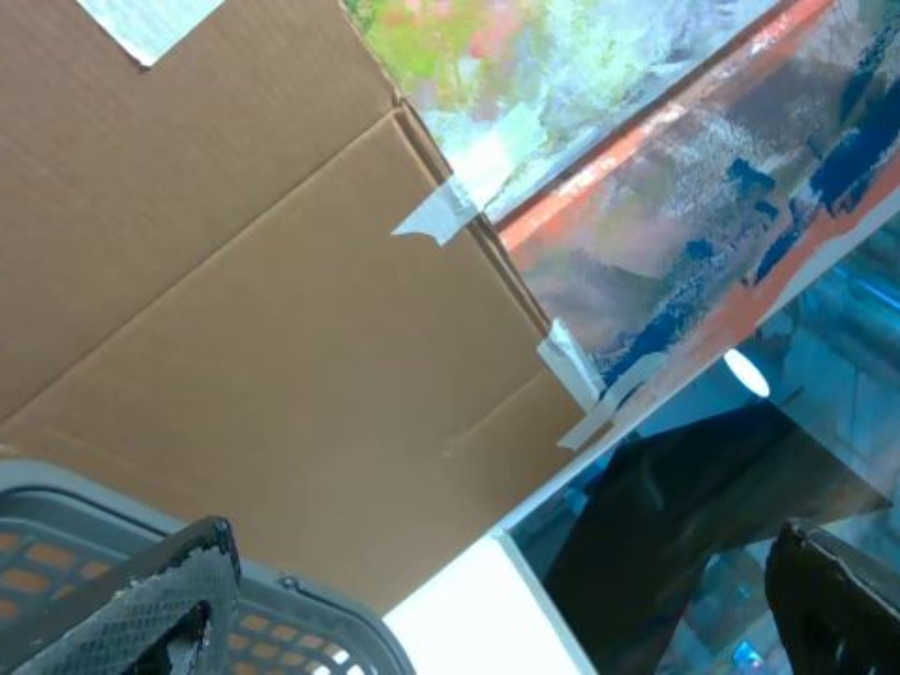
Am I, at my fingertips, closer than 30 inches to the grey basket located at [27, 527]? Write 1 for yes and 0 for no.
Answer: 1
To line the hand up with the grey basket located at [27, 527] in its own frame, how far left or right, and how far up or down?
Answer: left 11.1 inches, then down 7.4 inches
